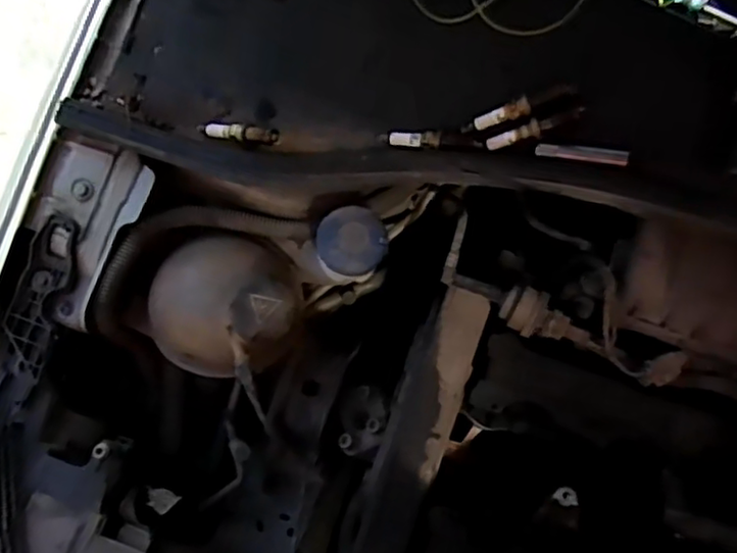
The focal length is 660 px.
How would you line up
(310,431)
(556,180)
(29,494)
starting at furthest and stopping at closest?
(310,431) → (29,494) → (556,180)

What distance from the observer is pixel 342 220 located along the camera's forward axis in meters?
0.527

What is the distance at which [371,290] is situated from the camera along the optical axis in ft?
2.287

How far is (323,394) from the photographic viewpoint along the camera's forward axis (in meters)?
0.662

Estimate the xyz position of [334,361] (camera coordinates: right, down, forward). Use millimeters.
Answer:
(-34, 86, 667)

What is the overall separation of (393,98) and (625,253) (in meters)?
0.227

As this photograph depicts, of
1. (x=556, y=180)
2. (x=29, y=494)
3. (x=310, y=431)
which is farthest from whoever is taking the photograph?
(x=310, y=431)

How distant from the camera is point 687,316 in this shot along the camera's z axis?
1.697ft

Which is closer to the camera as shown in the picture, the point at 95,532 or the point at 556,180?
the point at 556,180

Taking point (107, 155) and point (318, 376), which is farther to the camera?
point (318, 376)

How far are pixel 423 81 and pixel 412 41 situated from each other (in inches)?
1.22

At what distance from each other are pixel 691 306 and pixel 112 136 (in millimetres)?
487

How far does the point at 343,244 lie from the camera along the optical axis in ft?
1.736

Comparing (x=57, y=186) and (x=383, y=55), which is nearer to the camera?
(x=383, y=55)

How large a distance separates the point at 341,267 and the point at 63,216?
24.7cm

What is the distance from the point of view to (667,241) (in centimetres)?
51.7

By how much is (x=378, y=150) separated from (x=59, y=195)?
11.22 inches

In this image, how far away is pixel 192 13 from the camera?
563 millimetres

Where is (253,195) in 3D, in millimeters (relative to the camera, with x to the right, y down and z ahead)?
(-103, -73, 595)

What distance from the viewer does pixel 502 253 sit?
0.660m

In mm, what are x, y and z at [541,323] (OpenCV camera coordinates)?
(137, 37, 523)

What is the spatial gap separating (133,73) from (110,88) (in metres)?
0.028

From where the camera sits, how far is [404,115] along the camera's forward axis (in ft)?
1.655
